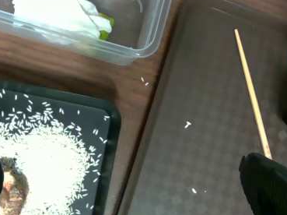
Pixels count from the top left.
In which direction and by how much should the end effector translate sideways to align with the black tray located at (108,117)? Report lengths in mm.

For the black tray located at (108,117): 17 mm left.

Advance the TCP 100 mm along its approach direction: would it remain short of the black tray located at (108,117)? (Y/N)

Y

